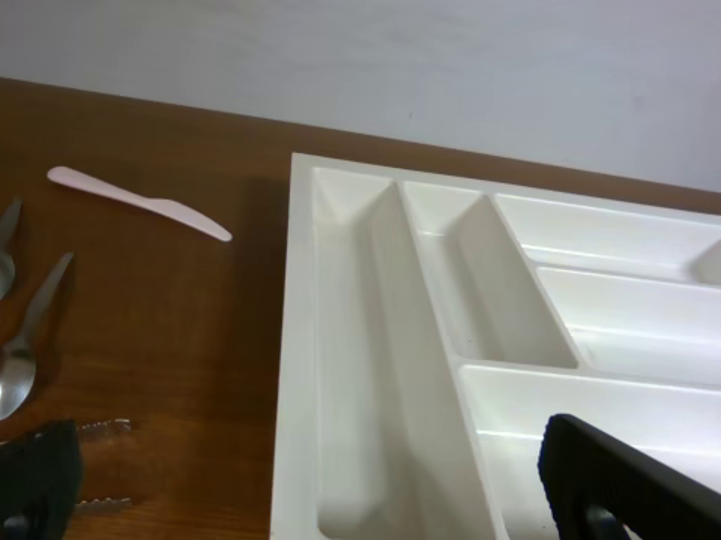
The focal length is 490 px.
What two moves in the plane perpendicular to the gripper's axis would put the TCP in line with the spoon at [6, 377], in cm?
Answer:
left 16.1 centimetres and down 8.9 centimetres
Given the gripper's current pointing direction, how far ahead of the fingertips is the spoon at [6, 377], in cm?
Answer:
13.2 centimetres
